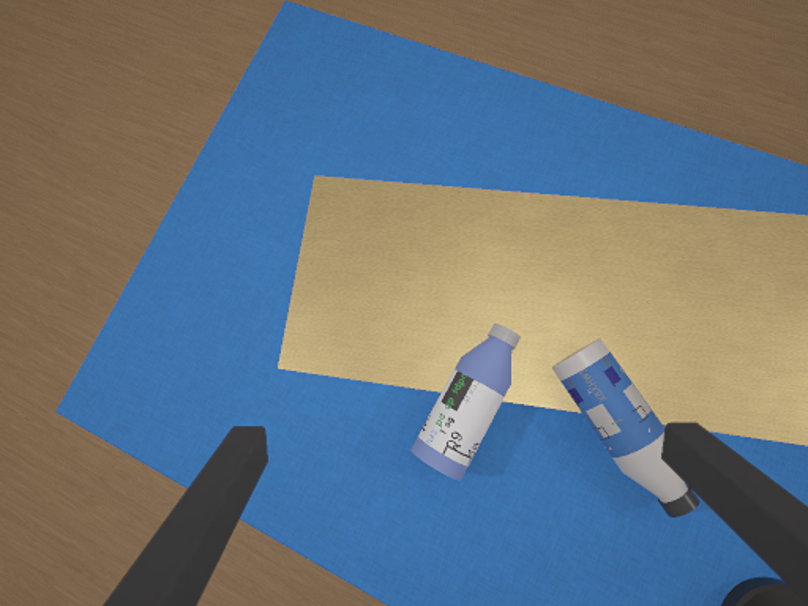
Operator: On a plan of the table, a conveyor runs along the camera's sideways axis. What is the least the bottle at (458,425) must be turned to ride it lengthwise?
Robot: 60 degrees
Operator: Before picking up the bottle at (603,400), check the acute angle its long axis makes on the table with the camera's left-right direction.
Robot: 59 degrees
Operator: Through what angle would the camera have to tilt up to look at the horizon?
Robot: 77 degrees
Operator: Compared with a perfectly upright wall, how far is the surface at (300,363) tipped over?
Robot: 90 degrees
